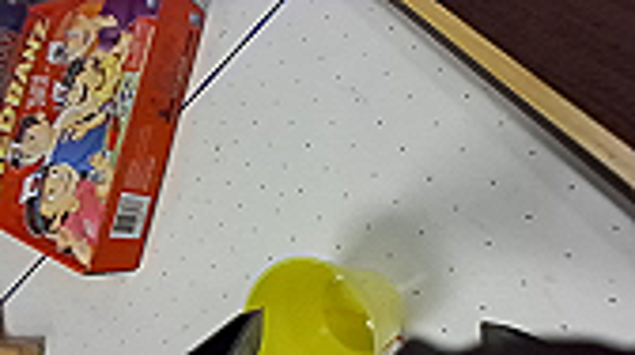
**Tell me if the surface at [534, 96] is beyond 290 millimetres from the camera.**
No.

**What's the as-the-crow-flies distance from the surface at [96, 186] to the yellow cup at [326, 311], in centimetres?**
Around 23 centimetres.

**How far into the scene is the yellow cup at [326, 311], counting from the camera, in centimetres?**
Estimated at 23 centimetres.

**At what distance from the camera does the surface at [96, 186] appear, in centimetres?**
Close to 30 centimetres.

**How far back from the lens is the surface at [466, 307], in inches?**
8 inches or so.

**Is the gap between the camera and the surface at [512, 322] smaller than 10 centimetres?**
No.

